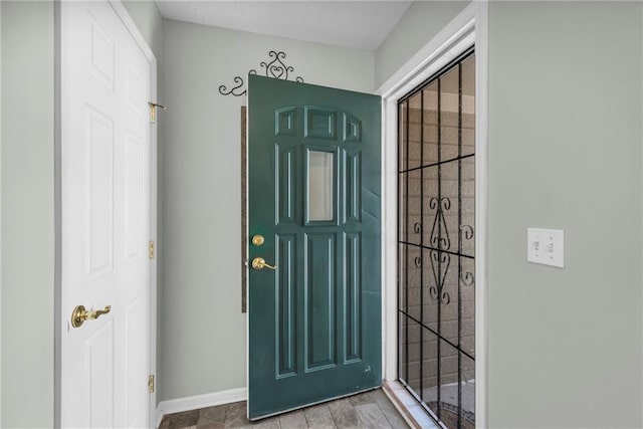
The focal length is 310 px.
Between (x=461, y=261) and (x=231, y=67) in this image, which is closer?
(x=461, y=261)

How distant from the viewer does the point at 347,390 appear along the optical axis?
199cm

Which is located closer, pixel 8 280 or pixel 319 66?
pixel 8 280

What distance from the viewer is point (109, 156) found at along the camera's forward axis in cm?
122

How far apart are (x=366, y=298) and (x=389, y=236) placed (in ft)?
1.48

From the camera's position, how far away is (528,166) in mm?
1029

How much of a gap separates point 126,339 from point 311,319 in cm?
98

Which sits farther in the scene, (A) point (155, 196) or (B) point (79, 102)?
(A) point (155, 196)

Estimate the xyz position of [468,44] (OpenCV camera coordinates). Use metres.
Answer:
(0.69, -0.79, 1.45)

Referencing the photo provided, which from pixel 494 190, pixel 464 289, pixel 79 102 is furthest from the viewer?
pixel 464 289

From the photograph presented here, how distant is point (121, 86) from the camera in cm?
132

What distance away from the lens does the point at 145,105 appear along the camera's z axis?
1603 mm

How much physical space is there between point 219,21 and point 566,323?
2244 mm

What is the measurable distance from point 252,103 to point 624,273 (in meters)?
1.73

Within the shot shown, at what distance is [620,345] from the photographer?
78 cm

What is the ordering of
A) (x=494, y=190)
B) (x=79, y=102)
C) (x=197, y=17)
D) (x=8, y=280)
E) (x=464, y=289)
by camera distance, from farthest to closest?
1. (x=197, y=17)
2. (x=464, y=289)
3. (x=494, y=190)
4. (x=79, y=102)
5. (x=8, y=280)

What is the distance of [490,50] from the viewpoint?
1177mm

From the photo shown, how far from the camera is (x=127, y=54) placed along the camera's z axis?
138cm

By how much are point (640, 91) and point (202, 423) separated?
7.62 feet

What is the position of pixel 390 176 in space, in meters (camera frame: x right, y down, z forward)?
(0.48, -0.26, 2.15)

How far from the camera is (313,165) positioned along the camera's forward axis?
1955mm

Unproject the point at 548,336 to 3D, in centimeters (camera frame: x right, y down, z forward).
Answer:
(71, 38, 97)

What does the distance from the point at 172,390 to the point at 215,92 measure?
1.85 metres
